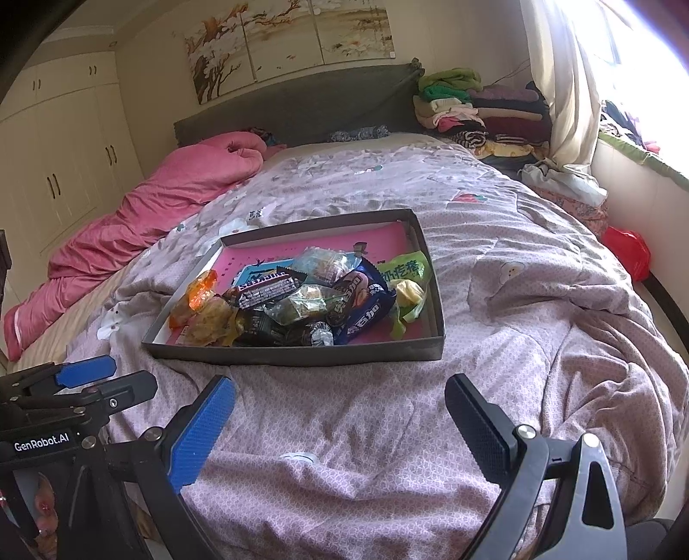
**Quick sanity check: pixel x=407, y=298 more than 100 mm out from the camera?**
yes

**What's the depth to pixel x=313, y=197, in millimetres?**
The depth is 568 mm.

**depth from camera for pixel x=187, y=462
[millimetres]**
Its depth is about 62 mm.

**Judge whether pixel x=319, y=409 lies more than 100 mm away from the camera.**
yes

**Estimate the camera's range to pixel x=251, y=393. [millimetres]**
It's about 202 mm away.

